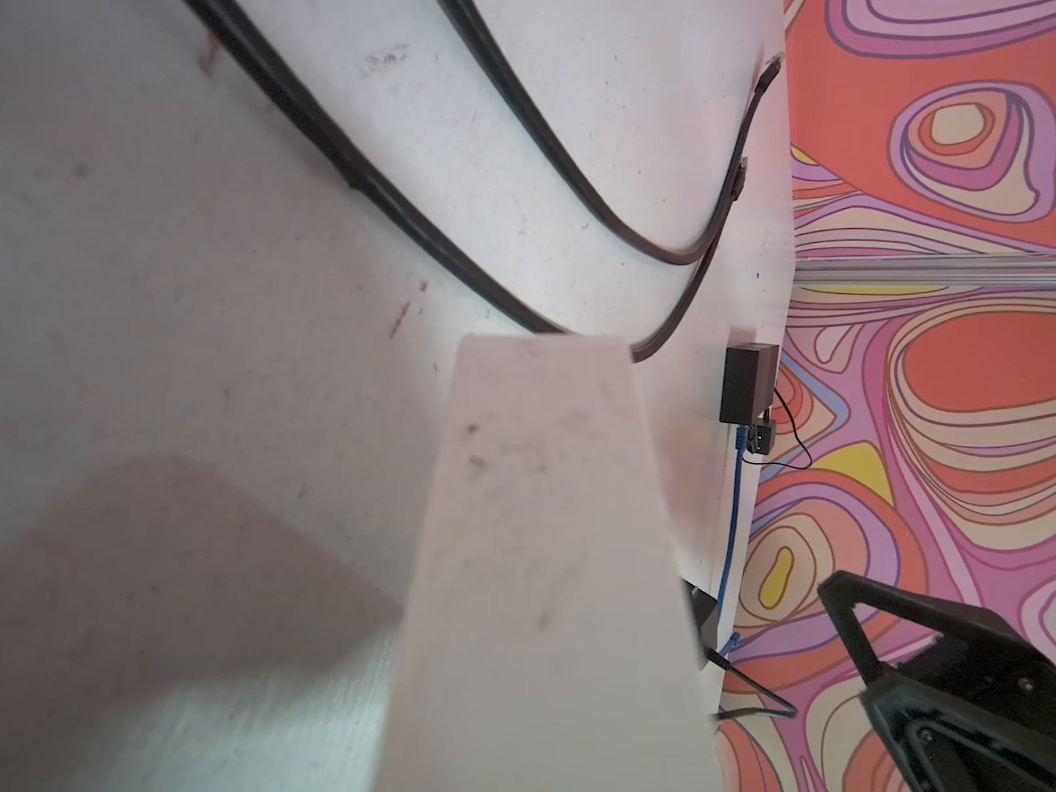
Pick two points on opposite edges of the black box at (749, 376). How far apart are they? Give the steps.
Real span ≈ 7.0 cm
Edge pixels: (744, 424), (753, 344)
Apparent span = √((753 − 744)² + (424 − 344)²) = 81 px
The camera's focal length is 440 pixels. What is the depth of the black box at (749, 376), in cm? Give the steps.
Depth = focal length × real span ÷ apparent span = 440 × 7.0 ÷ 81 = 38.0 cm
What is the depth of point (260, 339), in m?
0.09
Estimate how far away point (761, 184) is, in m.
0.46
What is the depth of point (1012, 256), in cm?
69.0
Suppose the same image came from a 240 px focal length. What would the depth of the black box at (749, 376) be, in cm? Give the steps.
Depth = focal length × real span ÷ apparent span = 240 × 7.0 ÷ 81 = 20.7 cm
